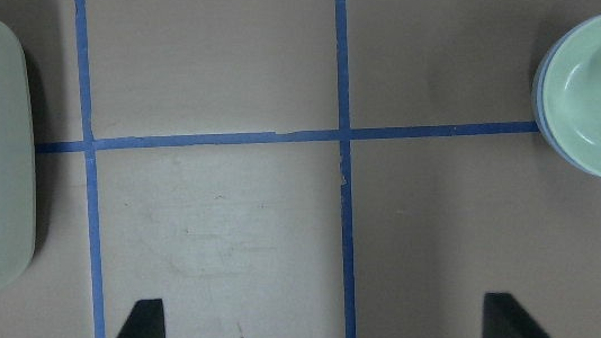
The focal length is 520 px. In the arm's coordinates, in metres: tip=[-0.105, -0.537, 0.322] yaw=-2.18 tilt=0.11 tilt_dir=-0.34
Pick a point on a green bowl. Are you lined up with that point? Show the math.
Green bowl: at (592, 96)
Where the gripper would land: (307, 179)
Error right in the image ≈ 0.253 m
Error up in the image ≈ 0.073 m
Image right, in the arm's axes = (cos(yaw), sin(yaw)) = (cos(-2.18), sin(-2.18)) = (-0.572, -0.820)
Image up, in the arm's axes = (-sin(yaw), cos(yaw)) = (0.820, -0.572)
Move = error right × image right + error up × image up = 0.253 × (-0.572, -0.820) + 0.073 × (0.820, -0.572) = (-0.085, -0.249) m
Target = tip + move = (-0.105, -0.537) + (-0.085, -0.249) = (-0.190, -0.786) m
Distance to move = √((-0.085)² + (-0.249)²) = 0.263 m
Lined up (within 0.02 m)? 0.263 ≥ 0.02, so no
